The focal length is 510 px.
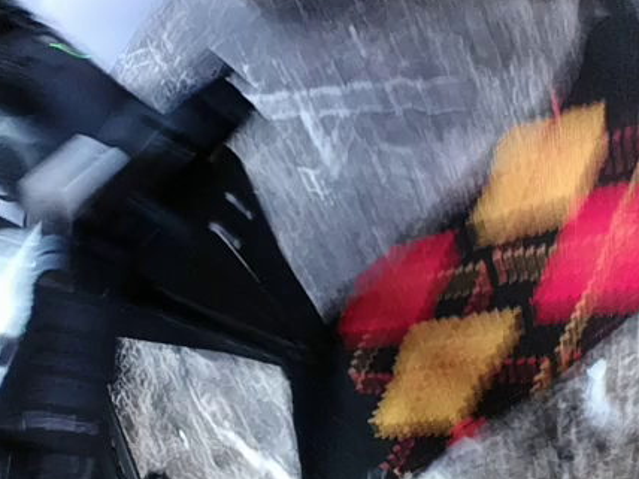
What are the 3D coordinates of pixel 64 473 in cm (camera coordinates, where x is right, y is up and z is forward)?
(-4.2, -3.9, 7.2)

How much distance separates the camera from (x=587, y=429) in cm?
12.1

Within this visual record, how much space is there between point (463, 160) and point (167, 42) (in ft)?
1.36

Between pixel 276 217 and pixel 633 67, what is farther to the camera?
pixel 276 217

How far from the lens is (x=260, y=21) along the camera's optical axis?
358 millimetres

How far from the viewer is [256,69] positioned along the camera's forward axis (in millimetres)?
328

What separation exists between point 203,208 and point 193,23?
0.39 meters

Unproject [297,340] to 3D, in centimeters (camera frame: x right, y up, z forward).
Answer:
(-0.7, -3.4, 17.2)

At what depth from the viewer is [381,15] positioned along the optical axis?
258mm

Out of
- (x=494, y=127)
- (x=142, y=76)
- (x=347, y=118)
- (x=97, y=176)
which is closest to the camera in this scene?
(x=97, y=176)

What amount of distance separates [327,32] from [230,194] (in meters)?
0.16

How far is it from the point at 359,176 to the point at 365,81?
0.06m

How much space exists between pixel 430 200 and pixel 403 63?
0.261ft

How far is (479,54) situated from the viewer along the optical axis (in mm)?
200

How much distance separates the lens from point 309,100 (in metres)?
0.27

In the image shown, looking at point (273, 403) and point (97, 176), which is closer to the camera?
point (97, 176)

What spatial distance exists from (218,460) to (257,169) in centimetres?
15.3

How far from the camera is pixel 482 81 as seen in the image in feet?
0.64

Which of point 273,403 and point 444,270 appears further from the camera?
point 273,403

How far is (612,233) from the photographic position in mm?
133

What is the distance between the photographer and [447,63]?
0.694 ft

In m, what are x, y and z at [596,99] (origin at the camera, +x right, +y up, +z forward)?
(0.095, 0.047, 0.153)

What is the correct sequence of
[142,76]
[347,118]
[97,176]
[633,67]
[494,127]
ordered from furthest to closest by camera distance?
[142,76] → [347,118] → [494,127] → [633,67] → [97,176]
